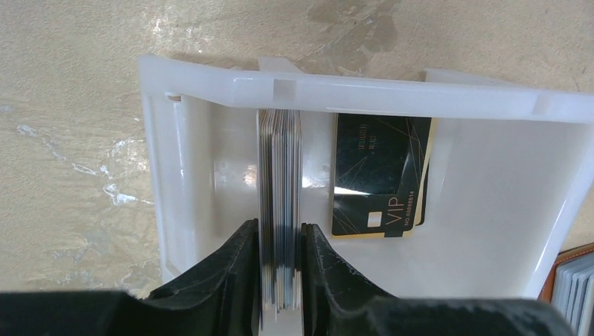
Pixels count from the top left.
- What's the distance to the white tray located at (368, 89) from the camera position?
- ~10.3 cm
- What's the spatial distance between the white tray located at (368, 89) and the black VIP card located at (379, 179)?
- ~9.9 cm
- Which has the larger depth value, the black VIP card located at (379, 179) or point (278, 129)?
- the black VIP card located at (379, 179)
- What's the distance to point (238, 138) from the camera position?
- ~18.1 cm
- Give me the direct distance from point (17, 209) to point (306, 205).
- ~16.4 cm
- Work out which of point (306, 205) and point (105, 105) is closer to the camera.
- point (105, 105)
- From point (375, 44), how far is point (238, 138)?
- ~9.0 cm
